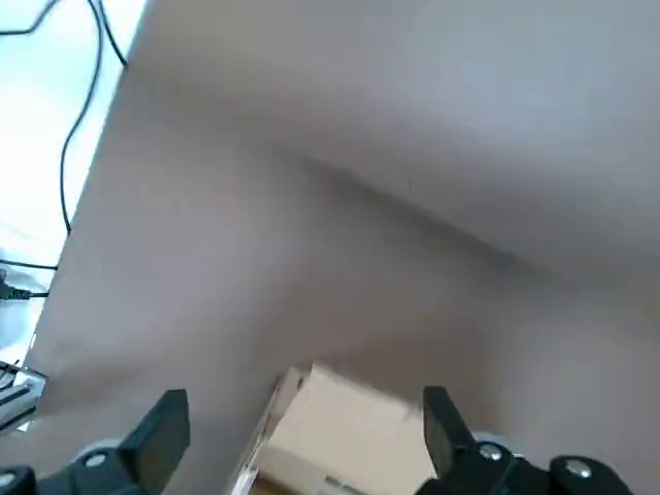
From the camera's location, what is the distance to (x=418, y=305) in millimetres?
547

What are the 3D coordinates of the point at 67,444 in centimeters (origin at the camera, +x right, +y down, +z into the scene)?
(-36.4, 27.0, 54.6)

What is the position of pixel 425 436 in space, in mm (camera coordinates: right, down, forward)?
(32, 63, 134)

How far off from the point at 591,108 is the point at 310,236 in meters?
0.422

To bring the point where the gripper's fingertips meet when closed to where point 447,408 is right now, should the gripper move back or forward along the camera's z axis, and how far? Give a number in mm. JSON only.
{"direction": "back", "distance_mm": 36}

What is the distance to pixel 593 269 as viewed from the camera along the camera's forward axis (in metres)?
0.548

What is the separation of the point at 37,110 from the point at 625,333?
862 millimetres

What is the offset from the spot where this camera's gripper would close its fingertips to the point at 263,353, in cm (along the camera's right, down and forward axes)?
(-8.4, 8.8, 39.1)

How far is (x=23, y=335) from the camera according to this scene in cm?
53.9

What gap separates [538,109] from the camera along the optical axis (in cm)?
54.2

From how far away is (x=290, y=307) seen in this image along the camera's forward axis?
545 mm

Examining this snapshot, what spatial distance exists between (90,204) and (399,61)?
0.463 meters

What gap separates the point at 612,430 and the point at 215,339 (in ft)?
1.859

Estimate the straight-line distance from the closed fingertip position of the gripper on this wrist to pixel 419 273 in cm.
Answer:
41.1

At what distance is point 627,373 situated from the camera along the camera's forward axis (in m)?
0.552

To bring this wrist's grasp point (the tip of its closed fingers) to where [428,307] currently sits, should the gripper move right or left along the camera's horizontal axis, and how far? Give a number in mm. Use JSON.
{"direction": "right", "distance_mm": 142}

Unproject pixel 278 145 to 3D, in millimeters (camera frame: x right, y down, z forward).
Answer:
(-71, -140, 540)

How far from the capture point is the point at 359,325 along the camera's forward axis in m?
0.547

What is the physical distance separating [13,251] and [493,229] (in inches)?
25.67

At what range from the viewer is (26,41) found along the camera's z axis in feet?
1.750

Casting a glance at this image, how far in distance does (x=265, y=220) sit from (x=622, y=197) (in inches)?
19.36

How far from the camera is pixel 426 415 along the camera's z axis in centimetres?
13.0
